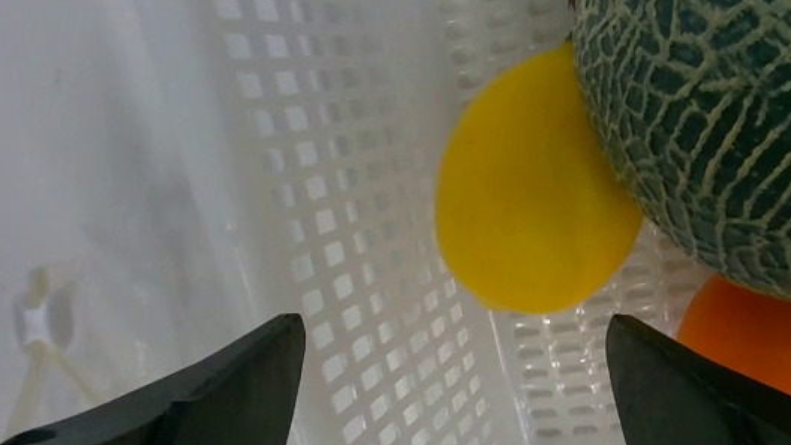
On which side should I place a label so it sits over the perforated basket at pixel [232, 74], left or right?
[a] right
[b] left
b
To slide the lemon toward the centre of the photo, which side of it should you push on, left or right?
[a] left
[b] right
b
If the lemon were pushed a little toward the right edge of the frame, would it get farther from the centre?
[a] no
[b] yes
b
